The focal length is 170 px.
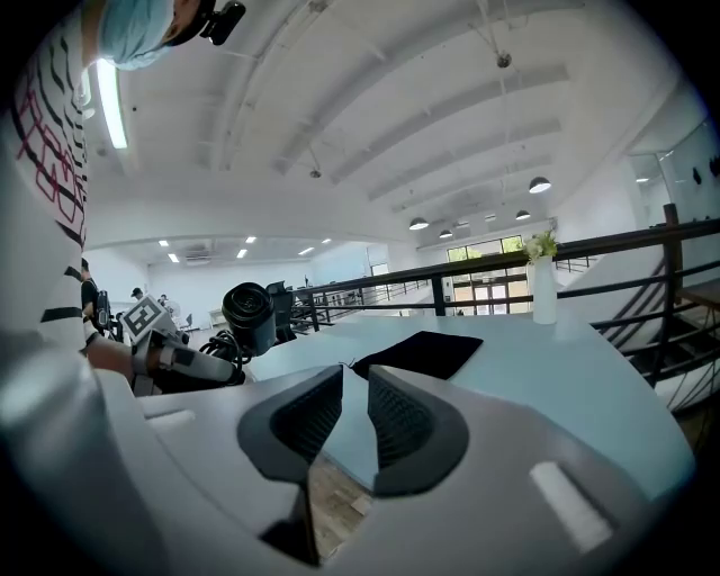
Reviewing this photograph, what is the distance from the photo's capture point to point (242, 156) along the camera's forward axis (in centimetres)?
241.1

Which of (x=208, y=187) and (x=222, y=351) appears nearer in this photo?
(x=222, y=351)

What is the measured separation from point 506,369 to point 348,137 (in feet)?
12.668

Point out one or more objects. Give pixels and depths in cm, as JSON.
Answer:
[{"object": "bag", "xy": [422, 352], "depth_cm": 51.3}, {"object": "dryer", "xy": [249, 318], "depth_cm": 19.6}]

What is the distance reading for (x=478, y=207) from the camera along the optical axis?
462.6cm

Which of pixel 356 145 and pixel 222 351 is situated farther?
pixel 356 145

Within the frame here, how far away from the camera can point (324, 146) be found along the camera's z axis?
9.142 ft

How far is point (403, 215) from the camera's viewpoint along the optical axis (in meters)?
5.533

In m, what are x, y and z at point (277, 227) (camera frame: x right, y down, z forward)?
(-1.757, -1.275, 3.498)

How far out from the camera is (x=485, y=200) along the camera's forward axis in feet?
14.185

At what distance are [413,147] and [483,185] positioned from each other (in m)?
2.556

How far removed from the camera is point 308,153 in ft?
9.312

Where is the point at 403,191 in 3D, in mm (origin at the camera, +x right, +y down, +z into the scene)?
(1338, -2677, 4455)

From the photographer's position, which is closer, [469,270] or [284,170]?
[469,270]

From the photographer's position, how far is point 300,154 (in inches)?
111.14

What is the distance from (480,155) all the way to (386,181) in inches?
98.47

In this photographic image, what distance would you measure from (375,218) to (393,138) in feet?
8.092

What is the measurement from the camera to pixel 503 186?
3.601m
